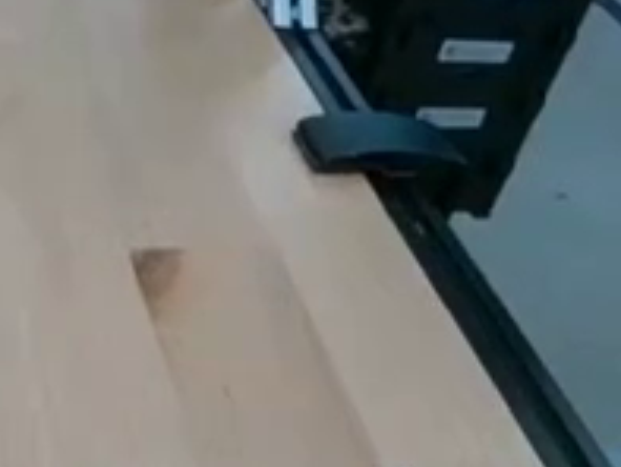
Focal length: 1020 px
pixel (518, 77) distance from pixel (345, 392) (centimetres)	39.7
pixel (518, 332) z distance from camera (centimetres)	31.4
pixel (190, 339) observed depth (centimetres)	27.5
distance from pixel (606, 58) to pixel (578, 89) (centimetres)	21.0
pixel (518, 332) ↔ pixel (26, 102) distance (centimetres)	17.8
